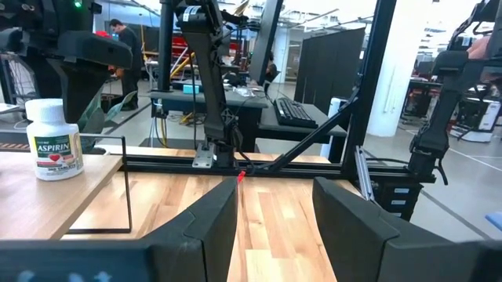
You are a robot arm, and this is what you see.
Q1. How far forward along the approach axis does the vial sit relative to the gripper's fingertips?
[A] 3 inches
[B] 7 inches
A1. B

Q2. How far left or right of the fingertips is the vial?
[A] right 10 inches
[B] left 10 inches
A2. B

